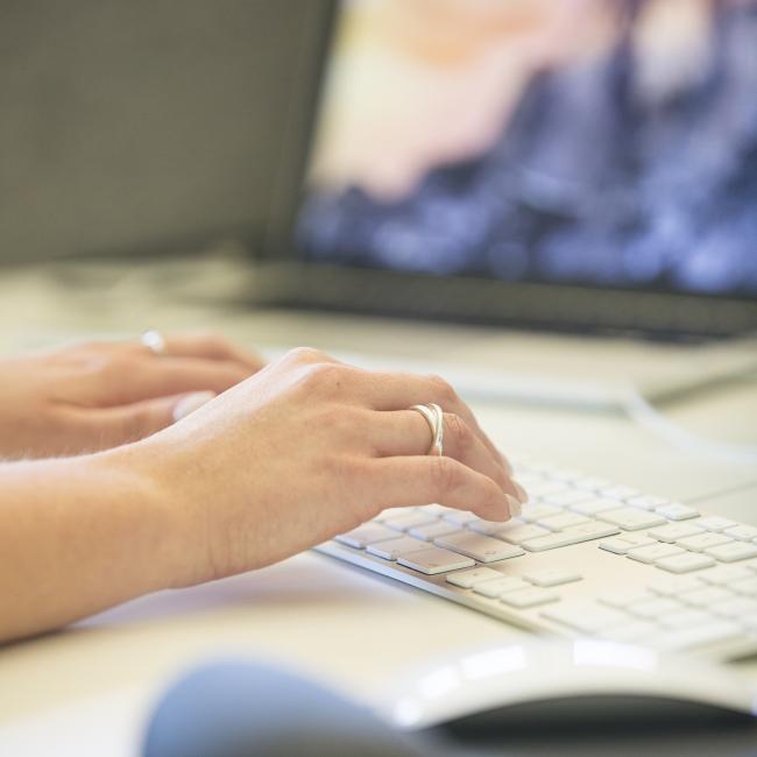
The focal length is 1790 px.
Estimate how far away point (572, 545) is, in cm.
68.3
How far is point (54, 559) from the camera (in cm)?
63.2
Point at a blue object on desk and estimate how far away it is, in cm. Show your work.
Location: (264, 717)
Edge pixels: (157, 708), (418, 752)
Apparent size = √((418 - 157)² + (752 - 708)²) = 265 px
True size ≈ 7.1 cm
Distance from the camera = focal length · true size / apparent size = 1790 · 7.1 / 265 = 48.0 cm
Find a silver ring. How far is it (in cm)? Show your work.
Location: (434, 426)
Edge pixels: (429, 403), (440, 455)
Apparent size = √((440 - 429)² + (455 - 403)²) = 53 px
True size ≈ 2.1 cm
Distance from the camera = focal length · true size / apparent size = 1790 · 2.1 / 53 = 70.9 cm
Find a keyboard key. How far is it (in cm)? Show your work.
Location: (479, 546)
Edge pixels: (434, 539), (523, 553)
Apparent size = √((523 - 434)² + (553 - 539)²) = 90 px
True size ≈ 3.4 cm
Distance from the camera = focal length · true size / apparent size = 1790 · 3.4 / 90 = 67.6 cm
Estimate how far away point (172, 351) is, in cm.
91.4
